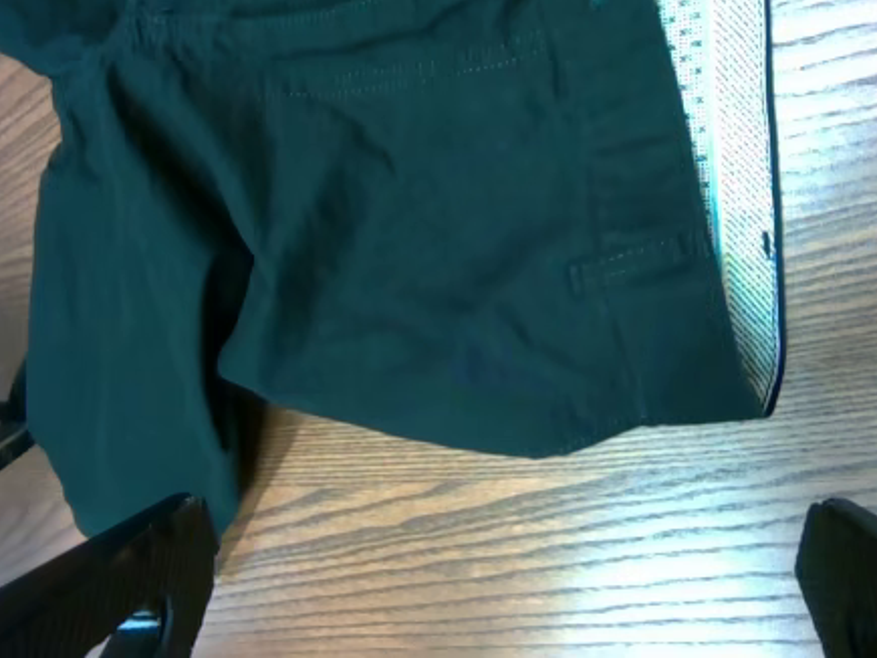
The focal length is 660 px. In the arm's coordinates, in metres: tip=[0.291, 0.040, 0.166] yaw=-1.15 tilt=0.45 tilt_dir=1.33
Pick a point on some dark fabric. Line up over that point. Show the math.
Dark fabric: pixel (371, 214)
Going straight down, the gripper lands at: (658, 332)
Gap right in the picture ≈ -0.119 m
Gap up in the picture ≈ 0.039 m
Picture right, in the arm's axes = (cos(yaw), sin(yaw)) = (cos(-1.15), sin(-1.15)) = (0.408, -0.913)
Picture up, in the arm's axes = (-sin(yaw), cos(yaw)) = (0.913, 0.408)
Move = gap right × picture right + gap up × picture up = -0.119 × (0.408, -0.913) + 0.039 × (0.913, 0.408) = (-0.013, 0.125) m
New position = tip + move = (0.291, 0.040) + (-0.013, 0.125) = (0.278, 0.165) m
Distance to move = √((-0.013)² + 0.125²) = 0.126 m
Lined up already (within 0.02 m)? 0.126 ≥ 0.02, so no
